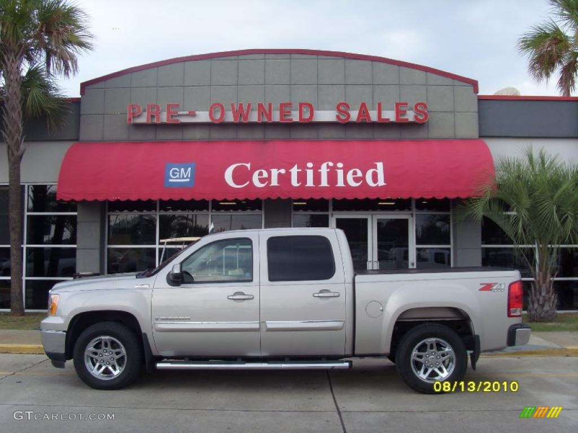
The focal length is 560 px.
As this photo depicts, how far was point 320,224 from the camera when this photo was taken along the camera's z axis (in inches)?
547

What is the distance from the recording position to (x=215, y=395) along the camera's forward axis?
679 cm

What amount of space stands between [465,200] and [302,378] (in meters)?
7.15

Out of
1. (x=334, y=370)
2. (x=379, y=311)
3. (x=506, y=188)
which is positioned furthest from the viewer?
(x=506, y=188)

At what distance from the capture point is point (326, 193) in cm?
1222

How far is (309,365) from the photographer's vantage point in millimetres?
6543

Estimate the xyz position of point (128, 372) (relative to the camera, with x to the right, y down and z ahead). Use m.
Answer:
(-1.96, 1.91, 6.79)

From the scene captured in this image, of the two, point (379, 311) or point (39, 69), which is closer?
point (379, 311)

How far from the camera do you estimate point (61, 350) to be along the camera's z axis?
681 cm

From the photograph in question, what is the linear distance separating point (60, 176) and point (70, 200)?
0.67 meters

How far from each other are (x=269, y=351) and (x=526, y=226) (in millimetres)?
7509

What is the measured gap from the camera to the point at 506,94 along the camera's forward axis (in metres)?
16.2

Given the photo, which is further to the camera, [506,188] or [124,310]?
[506,188]

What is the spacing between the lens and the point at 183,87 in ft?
45.4

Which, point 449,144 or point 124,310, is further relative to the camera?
point 449,144

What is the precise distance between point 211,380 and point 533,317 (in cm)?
785

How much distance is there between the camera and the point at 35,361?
29.1ft

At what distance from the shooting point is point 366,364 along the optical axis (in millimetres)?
8531

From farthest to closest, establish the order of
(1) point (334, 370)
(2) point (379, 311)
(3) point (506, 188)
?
(3) point (506, 188) > (1) point (334, 370) > (2) point (379, 311)

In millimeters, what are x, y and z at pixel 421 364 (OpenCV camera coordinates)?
(1601, 1785, 6711)

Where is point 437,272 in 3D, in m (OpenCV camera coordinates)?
(1.82, 0.68, 6.83)

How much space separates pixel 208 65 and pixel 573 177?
28.7 ft

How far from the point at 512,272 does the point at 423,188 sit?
563cm
